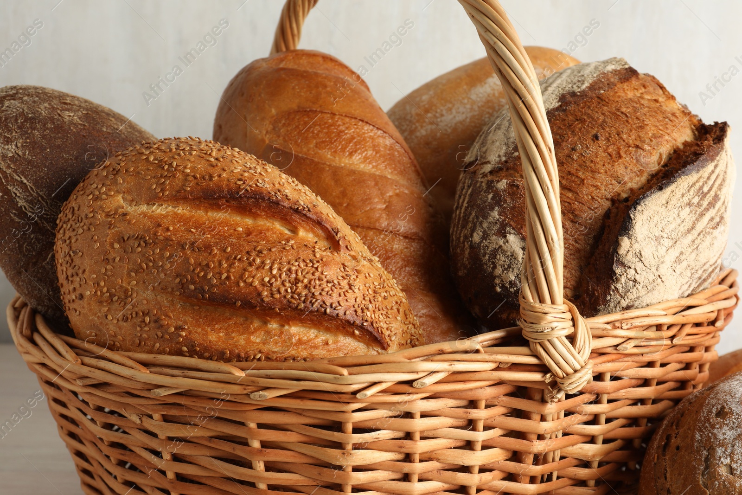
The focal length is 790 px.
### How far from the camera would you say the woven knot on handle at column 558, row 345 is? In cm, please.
around 43.7 cm

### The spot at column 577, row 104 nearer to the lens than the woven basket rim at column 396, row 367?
no

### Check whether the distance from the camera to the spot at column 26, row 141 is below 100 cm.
yes

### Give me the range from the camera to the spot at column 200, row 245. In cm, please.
around 47.1 cm

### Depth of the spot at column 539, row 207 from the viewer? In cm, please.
around 42.3 cm

